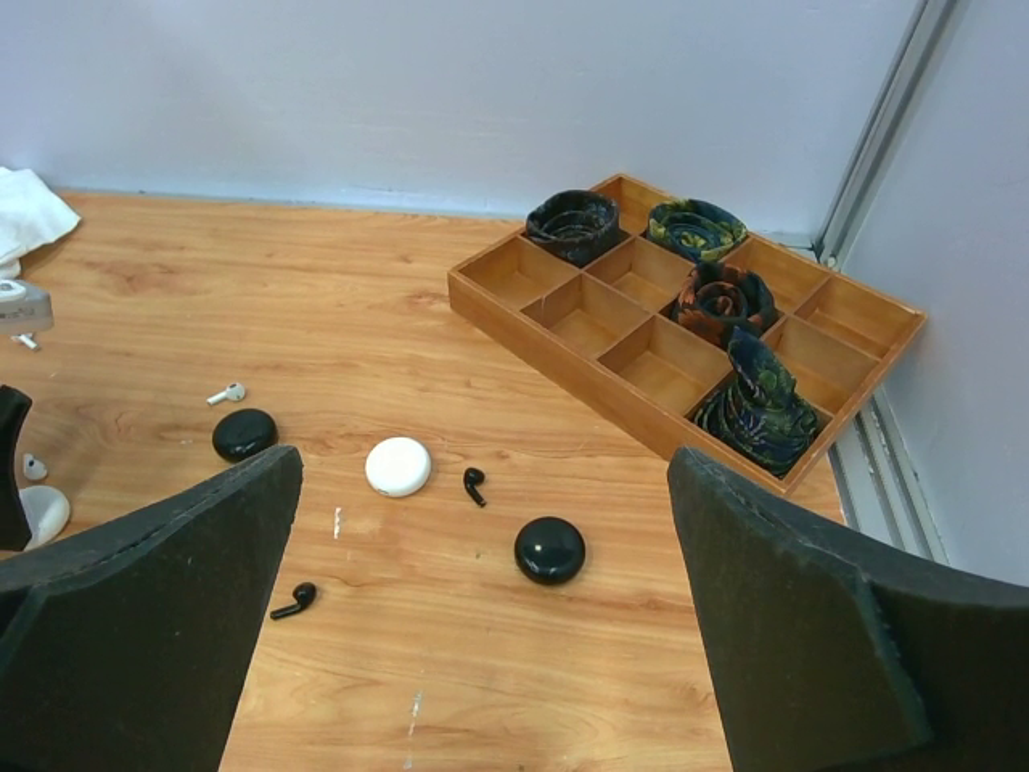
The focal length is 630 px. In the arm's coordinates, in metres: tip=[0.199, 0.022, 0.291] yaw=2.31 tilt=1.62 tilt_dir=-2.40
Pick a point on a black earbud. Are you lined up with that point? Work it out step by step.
Black earbud: at (306, 591)
Spot straight below the gripper: (493, 756)
Gap right in the image ≈ -0.127 m
Gap up in the image ≈ 0.095 m
Image right, in the arm's axes = (cos(yaw), sin(yaw)) = (cos(2.31), sin(2.31)) = (-0.674, 0.739)
Image up, in the arm's axes = (-sin(yaw), cos(yaw)) = (-0.739, -0.674)
Move = gap right * image right + gap up * image up = -0.127 * (-0.674, 0.739) + 0.095 * (-0.739, -0.674) = (0.015, -0.158) m
Goal = tip + move = (0.199, 0.022) + (0.015, -0.158) = (0.214, -0.136) m
Length of the move = sqrt(0.015^2 + (-0.158)^2) = 0.159 m
Lined up (within 0.02 m)? 0.159 >= 0.02, so no
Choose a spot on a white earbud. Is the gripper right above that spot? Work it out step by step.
White earbud: at (233, 393)
Spot straight below the gripper: (493, 756)
Gap right in the image ≈ -0.227 m
Gap up in the image ≈ 0.272 m
Image right, in the arm's axes = (cos(yaw), sin(yaw)) = (cos(2.31), sin(2.31)) = (-0.674, 0.739)
Image up, in the arm's axes = (-sin(yaw), cos(yaw)) = (-0.739, -0.674)
Move = gap right * image right + gap up * image up = -0.227 * (-0.674, 0.739) + 0.272 * (-0.739, -0.674) = (-0.048, -0.351) m
Goal = tip + move = (0.199, 0.022) + (-0.048, -0.351) = (0.151, -0.329) m
Length of the move = sqrt((-0.048)^2 + (-0.351)^2) = 0.354 m
Lined up (within 0.02 m)? 0.354 >= 0.02, so no
